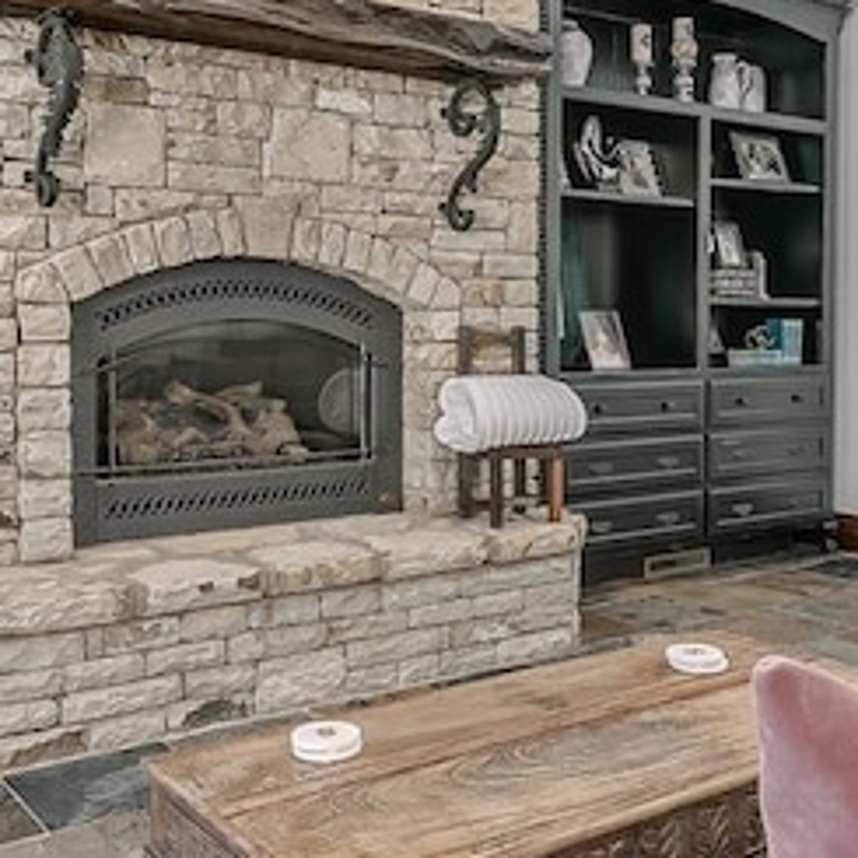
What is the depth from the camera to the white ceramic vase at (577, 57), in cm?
493.4
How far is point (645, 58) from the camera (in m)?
5.24
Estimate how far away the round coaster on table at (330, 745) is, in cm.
181.4
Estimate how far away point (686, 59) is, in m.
5.26
